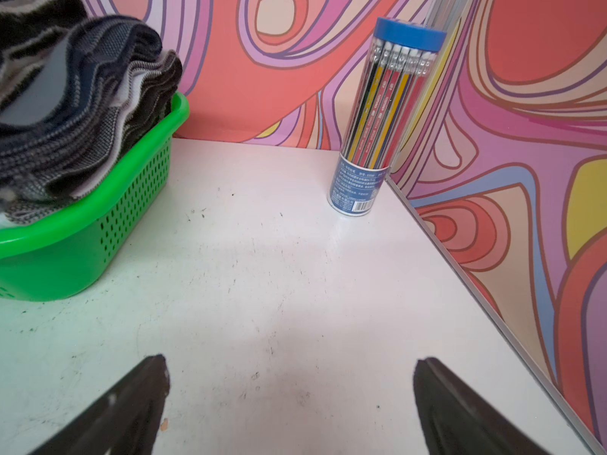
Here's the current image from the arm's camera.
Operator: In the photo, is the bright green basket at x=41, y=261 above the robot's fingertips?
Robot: Yes.
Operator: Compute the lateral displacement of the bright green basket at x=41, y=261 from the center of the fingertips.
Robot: Left by 6.5 in.
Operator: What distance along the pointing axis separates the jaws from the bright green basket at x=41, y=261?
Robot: Approximately 2.8 in.
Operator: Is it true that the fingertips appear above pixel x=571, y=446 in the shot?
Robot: Yes.
